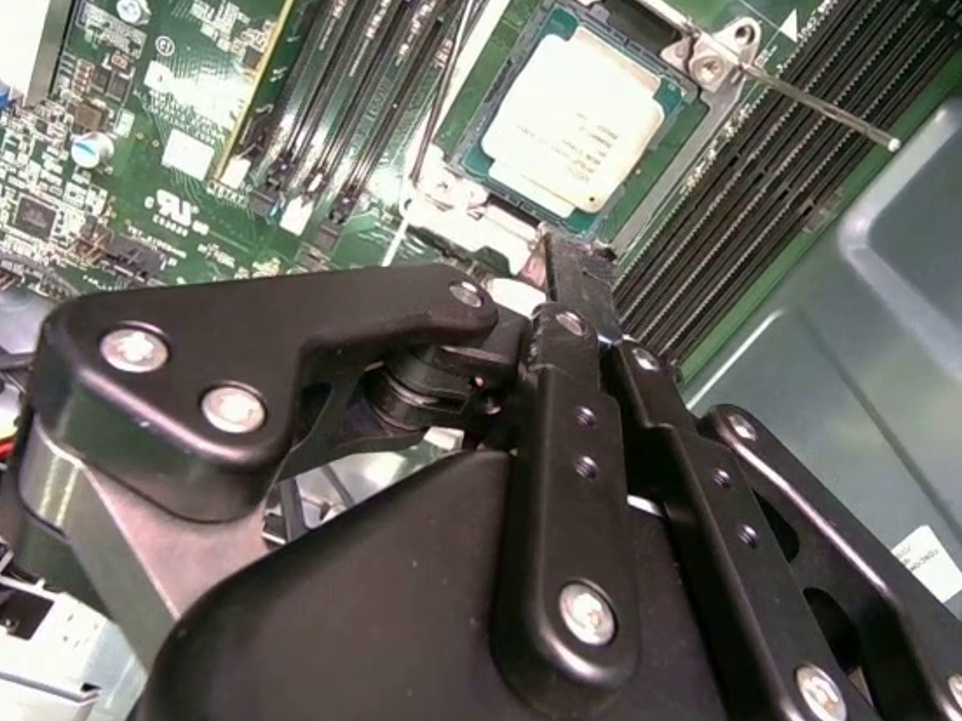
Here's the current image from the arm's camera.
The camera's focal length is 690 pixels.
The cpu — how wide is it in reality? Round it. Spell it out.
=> Four centimetres
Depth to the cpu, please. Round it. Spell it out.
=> Twenty centimetres
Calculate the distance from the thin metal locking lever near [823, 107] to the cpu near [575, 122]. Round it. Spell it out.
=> Seven centimetres
